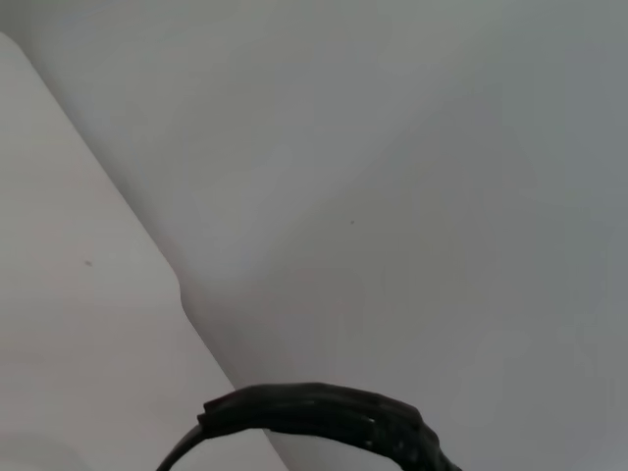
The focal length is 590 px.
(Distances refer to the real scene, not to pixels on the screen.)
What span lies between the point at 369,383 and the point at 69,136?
0.391 m

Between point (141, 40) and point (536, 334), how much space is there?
477 millimetres

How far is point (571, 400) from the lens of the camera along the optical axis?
0.383 meters

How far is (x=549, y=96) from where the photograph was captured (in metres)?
0.415

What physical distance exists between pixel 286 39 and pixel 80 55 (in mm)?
271

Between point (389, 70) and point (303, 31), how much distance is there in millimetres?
94

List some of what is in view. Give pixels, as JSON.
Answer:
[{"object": "handle", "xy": [315, 412]}]

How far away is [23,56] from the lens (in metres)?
0.683

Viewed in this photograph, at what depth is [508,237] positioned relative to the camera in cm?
41.5

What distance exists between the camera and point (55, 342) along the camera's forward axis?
369 millimetres

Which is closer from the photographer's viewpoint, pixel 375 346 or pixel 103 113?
pixel 375 346

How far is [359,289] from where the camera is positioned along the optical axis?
0.464m

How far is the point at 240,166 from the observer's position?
1.758ft

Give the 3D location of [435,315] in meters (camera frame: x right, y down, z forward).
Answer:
(0.083, 0.057, 0.433)

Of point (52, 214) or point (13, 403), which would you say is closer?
point (13, 403)

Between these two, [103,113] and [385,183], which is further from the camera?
[103,113]

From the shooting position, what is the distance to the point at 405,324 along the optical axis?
0.443m

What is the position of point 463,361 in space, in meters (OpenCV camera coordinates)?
(0.100, 0.088, 0.419)
